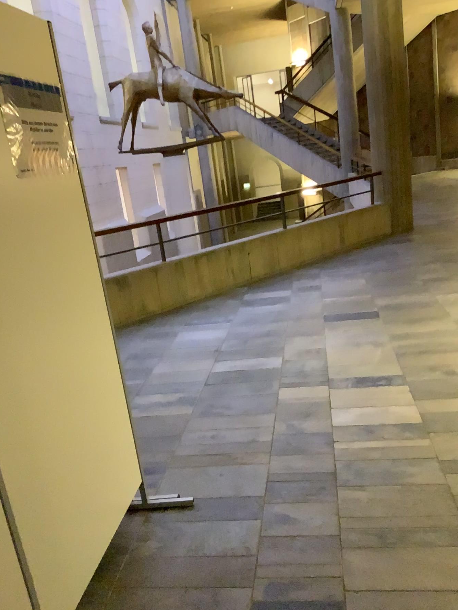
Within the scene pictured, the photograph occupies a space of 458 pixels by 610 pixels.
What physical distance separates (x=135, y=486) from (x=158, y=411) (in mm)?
1033

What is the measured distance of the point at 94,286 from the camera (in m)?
2.08

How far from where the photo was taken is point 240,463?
2623 mm

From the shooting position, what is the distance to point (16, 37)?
5.41ft

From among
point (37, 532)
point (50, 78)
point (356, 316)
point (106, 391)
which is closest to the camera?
point (37, 532)

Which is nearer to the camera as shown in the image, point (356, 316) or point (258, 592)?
point (258, 592)

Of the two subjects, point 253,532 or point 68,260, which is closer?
point 68,260

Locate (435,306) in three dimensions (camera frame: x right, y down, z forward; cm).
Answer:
(168, 1, 444)

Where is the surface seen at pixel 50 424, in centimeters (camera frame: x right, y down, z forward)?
(-53, 36, 164)

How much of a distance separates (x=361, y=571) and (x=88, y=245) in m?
1.51

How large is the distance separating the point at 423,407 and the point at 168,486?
139 centimetres

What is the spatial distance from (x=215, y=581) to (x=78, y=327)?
3.30 ft

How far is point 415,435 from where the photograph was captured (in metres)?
2.63

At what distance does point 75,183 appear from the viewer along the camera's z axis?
77.3 inches

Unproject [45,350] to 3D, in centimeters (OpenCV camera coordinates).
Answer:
(-55, 14, 165)

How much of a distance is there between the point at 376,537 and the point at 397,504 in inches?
8.4

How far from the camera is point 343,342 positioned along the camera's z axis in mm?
3949

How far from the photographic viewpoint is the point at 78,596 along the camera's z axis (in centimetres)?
179

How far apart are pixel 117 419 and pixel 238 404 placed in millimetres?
1208

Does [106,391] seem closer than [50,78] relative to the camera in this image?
No

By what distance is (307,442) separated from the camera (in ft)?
8.90

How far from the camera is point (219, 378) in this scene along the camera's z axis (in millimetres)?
3669

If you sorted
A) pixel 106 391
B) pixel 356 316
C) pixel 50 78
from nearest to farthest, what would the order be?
pixel 50 78 → pixel 106 391 → pixel 356 316
